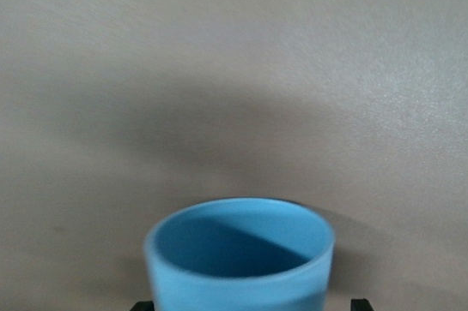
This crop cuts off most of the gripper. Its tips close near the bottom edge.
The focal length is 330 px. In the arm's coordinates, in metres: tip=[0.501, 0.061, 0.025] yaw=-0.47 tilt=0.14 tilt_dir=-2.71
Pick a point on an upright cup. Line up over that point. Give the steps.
Upright cup: pixel (240, 290)
Where the gripper would land: (254, 308)
Offset right in the image: about 0.002 m
Offset up in the image: about 0.034 m
Image right, in the arm's axes = (cos(yaw), sin(yaw)) = (cos(-0.47), sin(-0.47)) = (0.892, -0.453)
Image up, in the arm's axes = (-sin(yaw), cos(yaw)) = (0.453, 0.892)
Move = offset right * image right + offset up * image up = 0.002 * (0.892, -0.453) + 0.034 * (0.453, 0.892) = (0.017, 0.029) m
New position = tip + move = (0.501, 0.061) + (0.017, 0.029) = (0.518, 0.090) m
Distance to move = sqrt(0.017^2 + 0.029^2) = 0.034 m
Lined up to begin with (within 0.02 m)? 0.034 >= 0.02, so no
